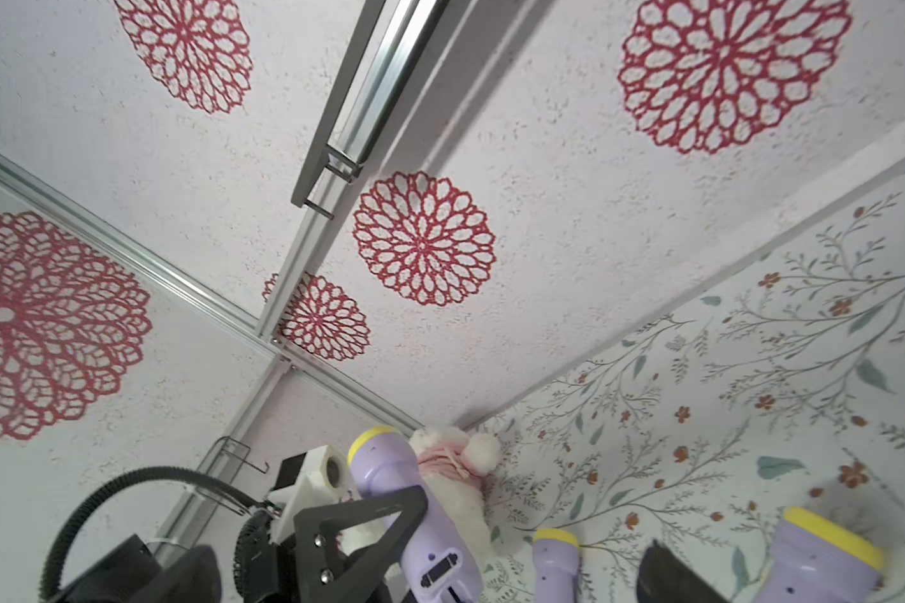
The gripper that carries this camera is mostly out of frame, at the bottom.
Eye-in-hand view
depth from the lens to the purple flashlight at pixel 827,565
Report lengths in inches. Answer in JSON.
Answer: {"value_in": 9.4}
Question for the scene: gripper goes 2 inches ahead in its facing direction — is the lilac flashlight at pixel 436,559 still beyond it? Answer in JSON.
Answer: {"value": true}
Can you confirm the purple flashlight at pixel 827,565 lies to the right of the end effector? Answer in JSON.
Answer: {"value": true}
